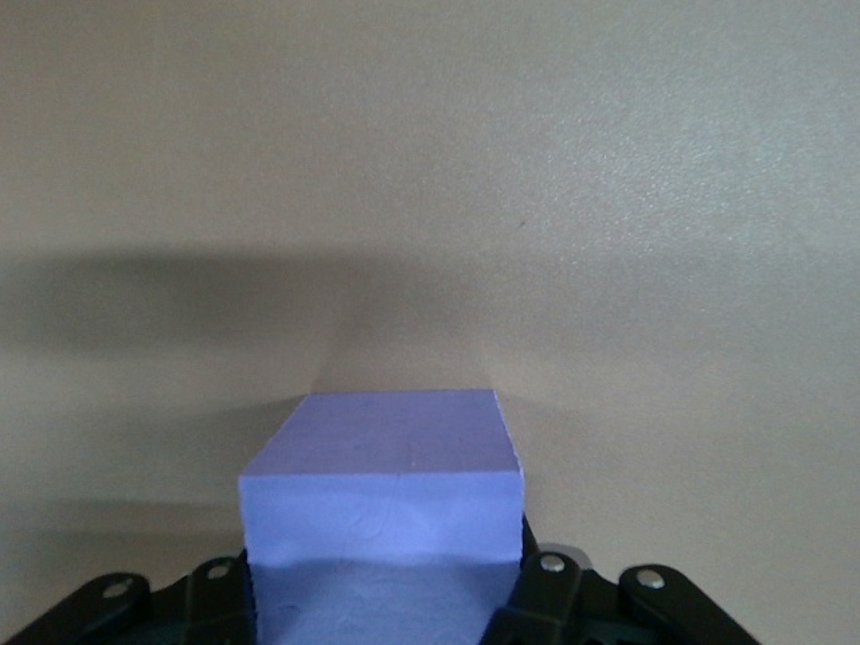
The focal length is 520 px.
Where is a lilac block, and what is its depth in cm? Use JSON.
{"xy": [383, 496], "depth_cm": 10.4}
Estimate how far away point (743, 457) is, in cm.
16.8
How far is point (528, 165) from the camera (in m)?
0.153
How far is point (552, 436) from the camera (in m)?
0.167
